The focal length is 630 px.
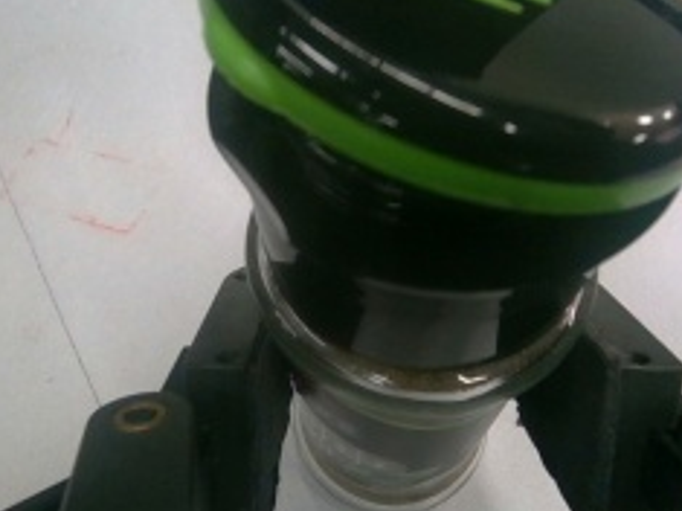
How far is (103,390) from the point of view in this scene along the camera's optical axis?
14.8 cm

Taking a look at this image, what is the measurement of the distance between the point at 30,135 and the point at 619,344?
17.8 centimetres

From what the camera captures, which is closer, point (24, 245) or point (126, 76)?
point (24, 245)

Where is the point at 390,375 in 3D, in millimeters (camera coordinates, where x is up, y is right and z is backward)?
(-12, 5, -63)

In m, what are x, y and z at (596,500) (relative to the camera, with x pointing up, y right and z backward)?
(-0.029, 0.030, -0.073)

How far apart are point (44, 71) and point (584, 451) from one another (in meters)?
0.198

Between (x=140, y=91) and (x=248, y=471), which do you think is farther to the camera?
(x=140, y=91)

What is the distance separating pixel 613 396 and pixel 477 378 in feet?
0.058

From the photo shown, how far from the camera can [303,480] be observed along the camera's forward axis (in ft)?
0.428

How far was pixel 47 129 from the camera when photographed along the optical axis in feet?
0.631

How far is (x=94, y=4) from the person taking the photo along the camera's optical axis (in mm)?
222

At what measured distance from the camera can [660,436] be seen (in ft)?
0.227

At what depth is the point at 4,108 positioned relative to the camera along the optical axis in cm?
19.7

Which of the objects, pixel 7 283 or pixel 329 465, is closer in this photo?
pixel 329 465

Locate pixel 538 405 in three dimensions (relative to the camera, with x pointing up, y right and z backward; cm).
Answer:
(-2.2, 2.8, -9.0)

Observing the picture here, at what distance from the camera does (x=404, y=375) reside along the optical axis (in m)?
0.063

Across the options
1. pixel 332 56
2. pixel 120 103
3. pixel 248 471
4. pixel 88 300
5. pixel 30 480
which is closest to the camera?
pixel 332 56

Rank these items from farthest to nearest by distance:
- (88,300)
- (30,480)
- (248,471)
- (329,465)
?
1. (88,300)
2. (30,480)
3. (329,465)
4. (248,471)

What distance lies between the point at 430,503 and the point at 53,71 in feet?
0.572

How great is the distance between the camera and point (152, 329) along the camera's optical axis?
0.157 metres

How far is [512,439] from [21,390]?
11.5 cm

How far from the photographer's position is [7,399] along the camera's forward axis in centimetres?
14.8

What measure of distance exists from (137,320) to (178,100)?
0.076 metres
